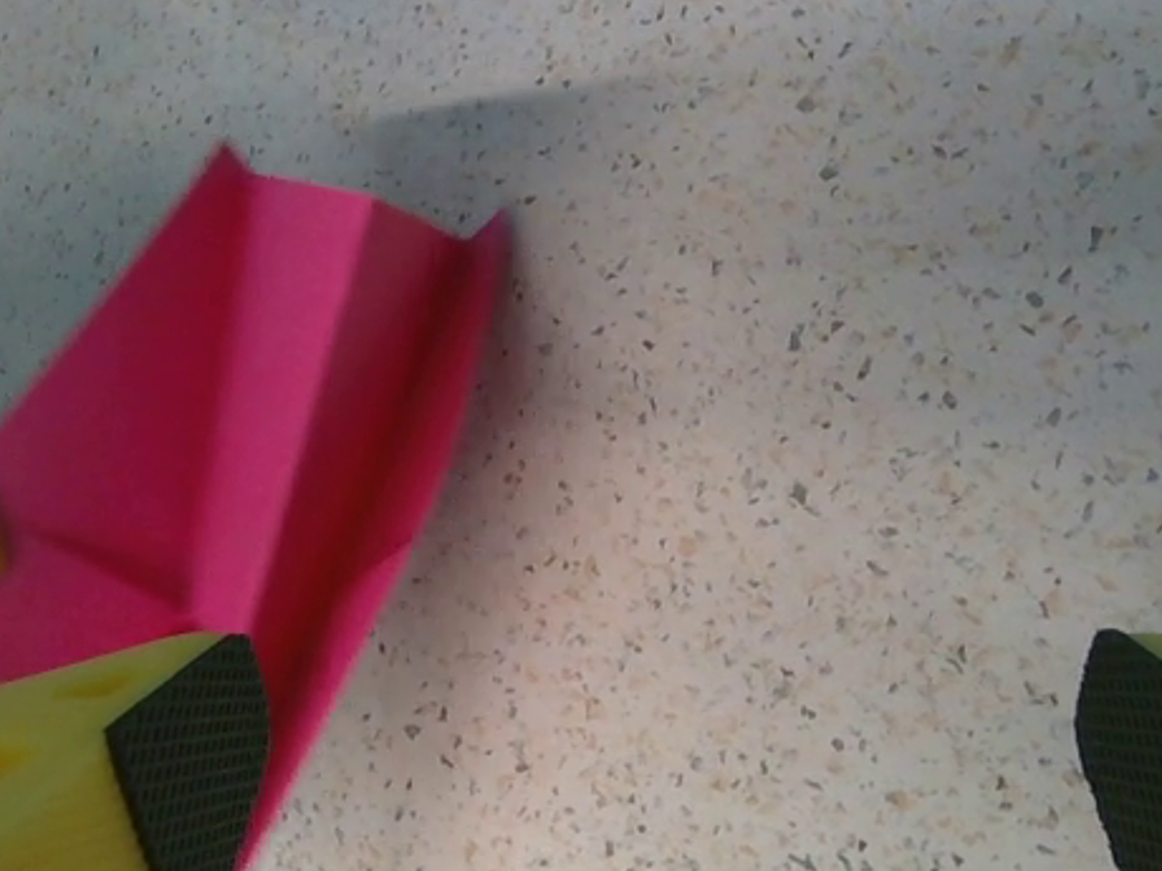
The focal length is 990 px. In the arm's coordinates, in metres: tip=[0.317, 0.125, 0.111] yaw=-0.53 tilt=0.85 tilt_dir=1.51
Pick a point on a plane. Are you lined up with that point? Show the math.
Plane: pixel (251, 422)
Where the gripper would land, going straight down: (931, 639)
Offset right in the picture ≈ -0.120 m
Offset up in the picture ≈ 0.043 m
Picture right, in the arm's axes = (cos(yaw), sin(yaw)) = (cos(-0.53), sin(-0.53)) = (0.863, -0.506)
Picture up, in the arm's axes = (-sin(yaw), cos(yaw)) = (0.506, 0.863)
Move = offset right × picture right + offset up × picture up = -0.120 × (0.863, -0.506) + 0.043 × (0.506, 0.863) = (-0.082, 0.098) m
Goal = tip + move = (0.317, 0.125) + (-0.082, 0.098) = (0.235, 0.223) m
Distance to move = √((-0.082)² + 0.098²) = 0.128 m
Lined up (within 0.02 m)? 0.128 ≥ 0.02, so no
